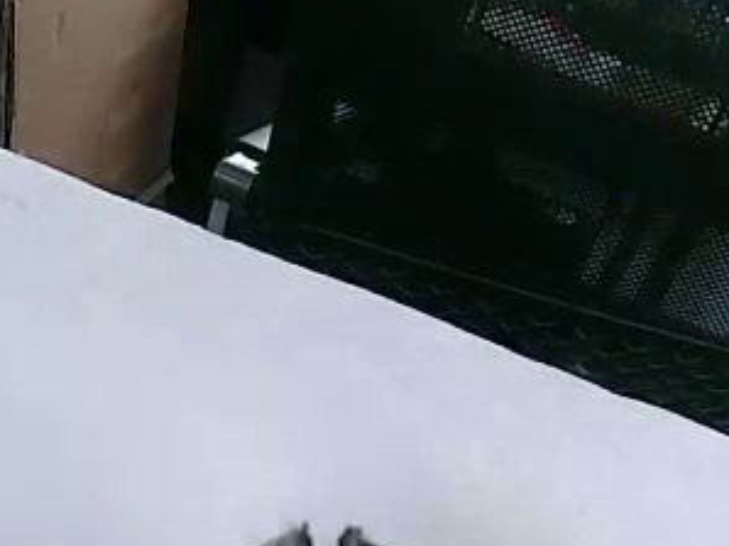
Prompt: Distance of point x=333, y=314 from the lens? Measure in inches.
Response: 15.7 inches from the camera.

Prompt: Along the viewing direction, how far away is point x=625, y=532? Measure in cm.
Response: Its depth is about 34.8 centimetres.

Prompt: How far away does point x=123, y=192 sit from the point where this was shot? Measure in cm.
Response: Its depth is about 127.9 centimetres.

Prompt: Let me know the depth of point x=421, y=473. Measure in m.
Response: It's about 0.338 metres away.

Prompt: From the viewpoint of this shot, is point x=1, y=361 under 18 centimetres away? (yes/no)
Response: no

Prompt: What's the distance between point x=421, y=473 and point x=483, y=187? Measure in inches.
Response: Around 12.4 inches.

